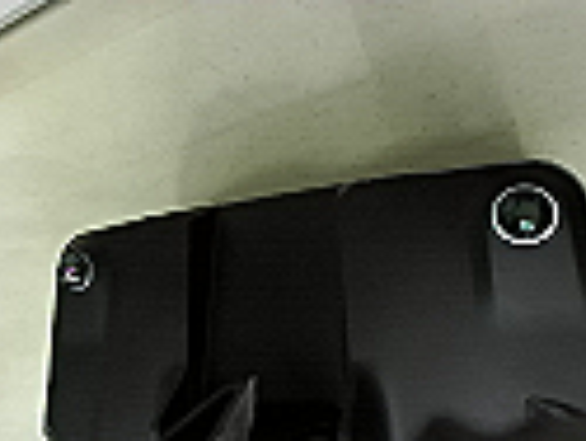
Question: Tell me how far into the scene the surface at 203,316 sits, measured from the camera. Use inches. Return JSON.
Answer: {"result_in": 20.3}

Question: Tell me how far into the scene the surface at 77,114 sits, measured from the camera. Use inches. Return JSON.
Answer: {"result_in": 39.9}

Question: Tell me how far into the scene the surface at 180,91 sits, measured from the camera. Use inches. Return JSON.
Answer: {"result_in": 35.3}

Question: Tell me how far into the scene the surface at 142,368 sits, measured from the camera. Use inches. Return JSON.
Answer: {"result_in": 20.2}

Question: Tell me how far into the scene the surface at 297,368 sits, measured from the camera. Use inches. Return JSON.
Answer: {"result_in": 18.0}

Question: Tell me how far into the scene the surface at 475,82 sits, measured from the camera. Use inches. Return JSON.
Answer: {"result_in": 26.2}

